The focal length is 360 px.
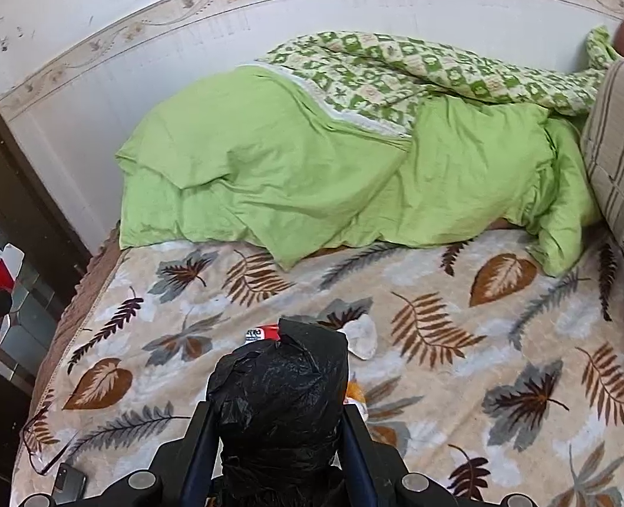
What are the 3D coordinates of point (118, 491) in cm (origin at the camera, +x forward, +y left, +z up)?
(5.5, 4.0, -4.8)

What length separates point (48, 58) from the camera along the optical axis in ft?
2.512

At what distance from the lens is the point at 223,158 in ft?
2.184

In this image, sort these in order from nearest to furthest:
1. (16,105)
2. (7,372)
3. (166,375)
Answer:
(166,375), (7,372), (16,105)

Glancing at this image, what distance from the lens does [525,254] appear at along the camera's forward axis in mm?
648

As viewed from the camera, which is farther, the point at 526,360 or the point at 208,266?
the point at 208,266

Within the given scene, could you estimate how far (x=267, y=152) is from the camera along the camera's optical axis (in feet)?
2.173

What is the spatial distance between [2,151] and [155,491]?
4.104ft

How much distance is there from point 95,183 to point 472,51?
4.058 feet

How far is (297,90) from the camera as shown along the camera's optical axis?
68.5 centimetres

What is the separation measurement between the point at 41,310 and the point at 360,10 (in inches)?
50.30

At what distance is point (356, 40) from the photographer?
71.6 centimetres

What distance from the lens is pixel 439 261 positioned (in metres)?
0.673

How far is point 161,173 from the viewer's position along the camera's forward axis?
73.5cm

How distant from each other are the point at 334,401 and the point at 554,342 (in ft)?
1.858

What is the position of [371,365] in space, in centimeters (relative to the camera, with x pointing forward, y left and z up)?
(53.3, -9.4, -16.9)

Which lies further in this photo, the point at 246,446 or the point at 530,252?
the point at 530,252

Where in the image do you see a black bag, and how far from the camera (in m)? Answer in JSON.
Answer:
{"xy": [281, 428], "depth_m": 0.095}
